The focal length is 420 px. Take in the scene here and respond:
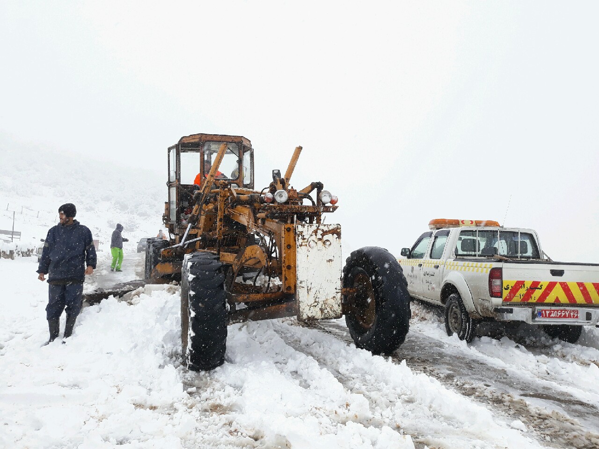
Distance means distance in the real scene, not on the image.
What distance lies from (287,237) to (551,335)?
429 cm

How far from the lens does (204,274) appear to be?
436 centimetres

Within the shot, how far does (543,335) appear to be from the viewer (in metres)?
6.05

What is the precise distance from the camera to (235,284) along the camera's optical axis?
232 inches

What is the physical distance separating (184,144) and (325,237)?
486cm

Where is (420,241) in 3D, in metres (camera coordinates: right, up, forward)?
(2.32, -0.33, 8.12)

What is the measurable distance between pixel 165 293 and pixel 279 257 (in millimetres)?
2916

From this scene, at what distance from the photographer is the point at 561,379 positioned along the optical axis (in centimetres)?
443

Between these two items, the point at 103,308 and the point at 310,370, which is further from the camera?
the point at 103,308

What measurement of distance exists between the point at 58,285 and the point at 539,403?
18.1ft

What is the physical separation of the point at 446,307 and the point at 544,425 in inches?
123

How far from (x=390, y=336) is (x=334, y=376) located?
83cm

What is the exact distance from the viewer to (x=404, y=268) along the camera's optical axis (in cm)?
834

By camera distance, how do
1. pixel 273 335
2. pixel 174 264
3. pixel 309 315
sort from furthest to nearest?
1. pixel 174 264
2. pixel 273 335
3. pixel 309 315

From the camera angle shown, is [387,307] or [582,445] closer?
[582,445]

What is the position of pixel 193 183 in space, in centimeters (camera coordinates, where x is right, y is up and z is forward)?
(-208, 81, 835)

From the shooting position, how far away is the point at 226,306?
4355 millimetres

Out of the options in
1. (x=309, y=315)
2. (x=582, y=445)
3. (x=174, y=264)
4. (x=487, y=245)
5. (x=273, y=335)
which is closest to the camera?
(x=582, y=445)

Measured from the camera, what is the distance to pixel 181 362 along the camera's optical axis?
453 cm

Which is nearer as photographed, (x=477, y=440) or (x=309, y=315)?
(x=477, y=440)

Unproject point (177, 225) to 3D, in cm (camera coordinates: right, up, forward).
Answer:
(-249, -1, 864)

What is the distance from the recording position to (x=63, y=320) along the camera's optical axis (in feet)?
19.3

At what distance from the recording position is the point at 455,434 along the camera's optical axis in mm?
3061
